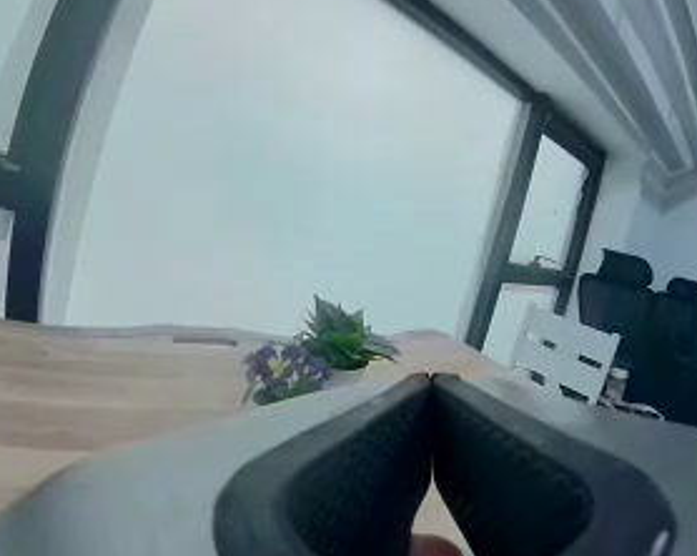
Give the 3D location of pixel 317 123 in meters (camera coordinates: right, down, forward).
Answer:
(-0.105, -0.462, 1.089)

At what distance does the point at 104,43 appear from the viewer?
694 millimetres

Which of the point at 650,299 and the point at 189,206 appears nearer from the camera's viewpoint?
the point at 189,206

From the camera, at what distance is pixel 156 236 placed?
979 mm

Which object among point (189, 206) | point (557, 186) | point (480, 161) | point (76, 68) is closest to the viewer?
point (76, 68)

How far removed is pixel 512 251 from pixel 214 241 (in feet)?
4.652

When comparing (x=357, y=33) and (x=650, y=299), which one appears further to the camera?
(x=650, y=299)

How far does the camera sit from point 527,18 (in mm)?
946

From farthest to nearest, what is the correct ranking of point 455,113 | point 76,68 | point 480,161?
point 480,161
point 455,113
point 76,68

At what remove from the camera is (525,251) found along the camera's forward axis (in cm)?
188.5

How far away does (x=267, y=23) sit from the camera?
0.900 metres

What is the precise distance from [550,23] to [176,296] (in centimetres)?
152.4

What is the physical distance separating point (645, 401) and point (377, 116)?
1.915m

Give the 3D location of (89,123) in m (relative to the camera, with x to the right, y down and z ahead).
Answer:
(-0.627, -0.331, 0.783)

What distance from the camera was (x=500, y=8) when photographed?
938 millimetres

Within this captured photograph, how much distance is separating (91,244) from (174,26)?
0.582 meters

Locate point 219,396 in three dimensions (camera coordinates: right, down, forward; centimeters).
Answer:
(-19.2, 17.9, 57.0)

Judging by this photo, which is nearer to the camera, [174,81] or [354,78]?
[174,81]

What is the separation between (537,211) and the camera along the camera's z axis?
1.846m

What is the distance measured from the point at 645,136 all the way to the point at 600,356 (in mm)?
1611

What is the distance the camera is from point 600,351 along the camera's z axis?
114.4cm

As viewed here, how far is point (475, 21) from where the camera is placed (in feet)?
3.535

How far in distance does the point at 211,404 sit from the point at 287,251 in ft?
2.290
